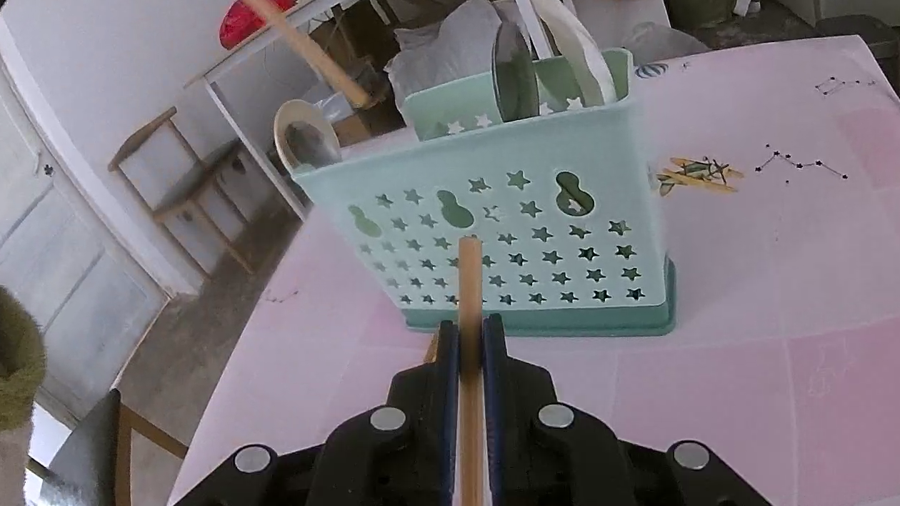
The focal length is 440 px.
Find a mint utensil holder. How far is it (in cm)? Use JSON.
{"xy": [561, 204], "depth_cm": 18.7}
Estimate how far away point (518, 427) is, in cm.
7.4
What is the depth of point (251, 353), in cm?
37.4
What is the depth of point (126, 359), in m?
1.544
